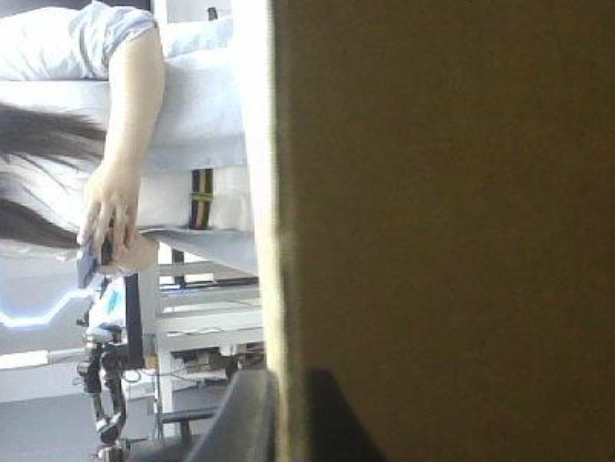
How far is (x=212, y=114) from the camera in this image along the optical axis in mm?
1207

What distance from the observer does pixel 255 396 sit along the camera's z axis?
0.343ft

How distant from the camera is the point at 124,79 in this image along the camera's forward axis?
108.9 centimetres

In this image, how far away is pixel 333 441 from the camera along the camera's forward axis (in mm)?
93

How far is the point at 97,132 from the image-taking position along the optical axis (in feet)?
3.801

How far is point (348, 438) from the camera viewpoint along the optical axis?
0.307ft

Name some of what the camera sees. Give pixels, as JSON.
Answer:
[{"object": "board", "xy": [519, 203]}]

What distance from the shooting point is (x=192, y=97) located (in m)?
1.194

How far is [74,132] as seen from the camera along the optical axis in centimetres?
115.0
